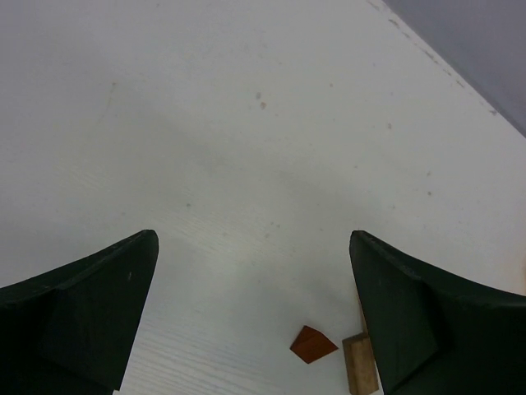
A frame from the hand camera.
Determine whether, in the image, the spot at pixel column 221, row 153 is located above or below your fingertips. above
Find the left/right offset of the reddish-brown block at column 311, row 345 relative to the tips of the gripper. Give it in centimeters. right by 5.2 cm
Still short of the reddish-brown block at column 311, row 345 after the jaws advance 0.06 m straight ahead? no
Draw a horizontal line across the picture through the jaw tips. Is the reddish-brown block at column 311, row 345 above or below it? below
